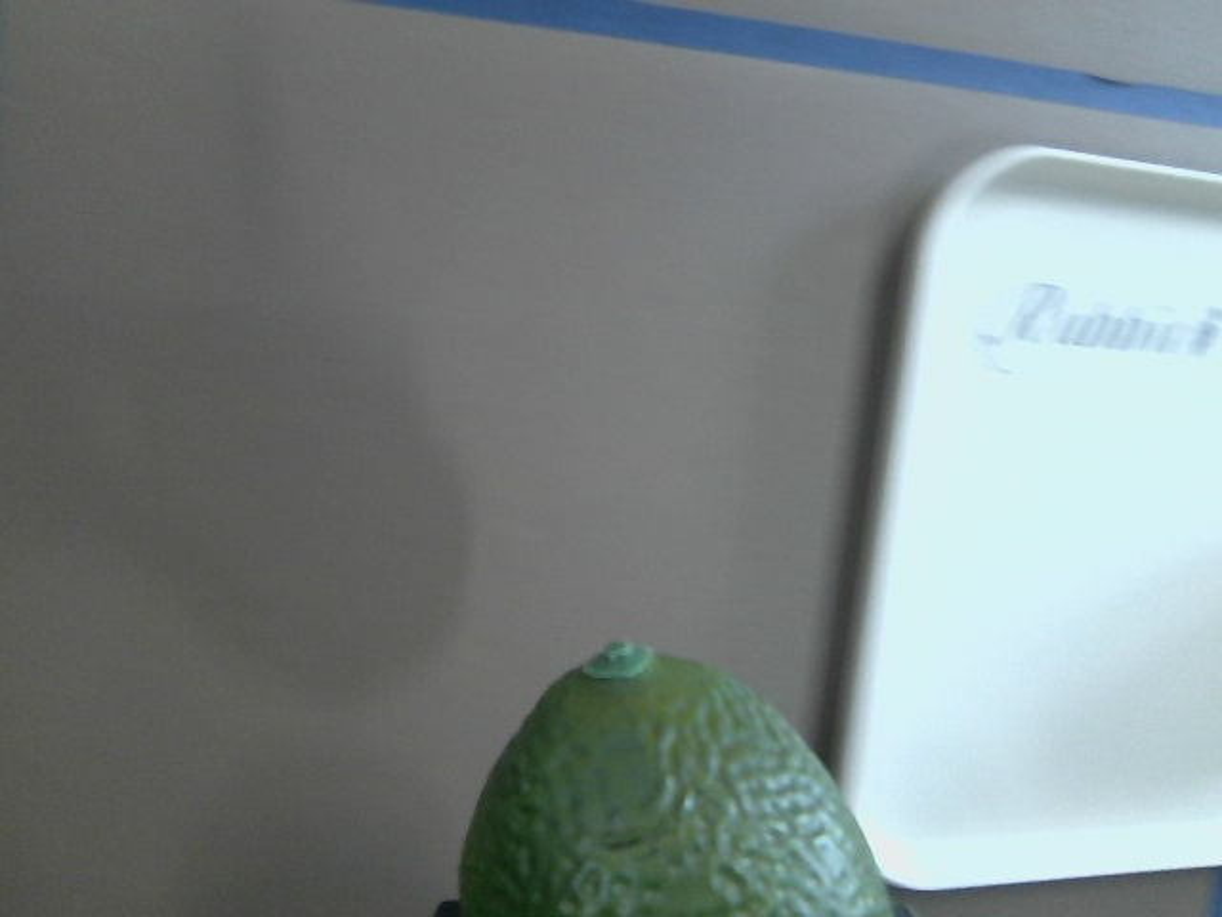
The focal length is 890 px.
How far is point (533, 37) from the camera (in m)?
0.228
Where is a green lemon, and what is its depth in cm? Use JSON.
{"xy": [652, 791], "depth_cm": 11.9}
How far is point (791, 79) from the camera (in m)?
0.245
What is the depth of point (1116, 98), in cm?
27.0
